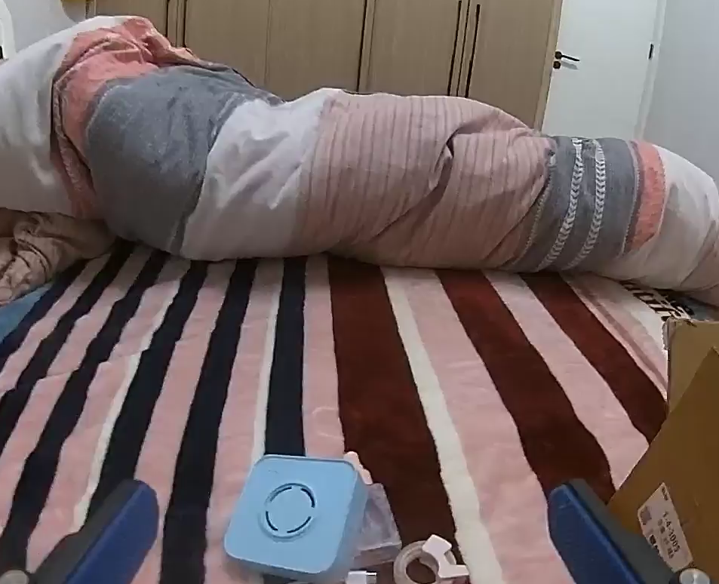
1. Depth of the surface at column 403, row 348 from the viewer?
about 49.0 centimetres
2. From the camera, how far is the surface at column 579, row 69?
about 238.2 centimetres
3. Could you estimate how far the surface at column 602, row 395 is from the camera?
about 42.3 centimetres
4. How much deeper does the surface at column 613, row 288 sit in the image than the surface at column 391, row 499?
about 34.9 centimetres
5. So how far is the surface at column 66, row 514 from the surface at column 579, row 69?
about 306.0 centimetres
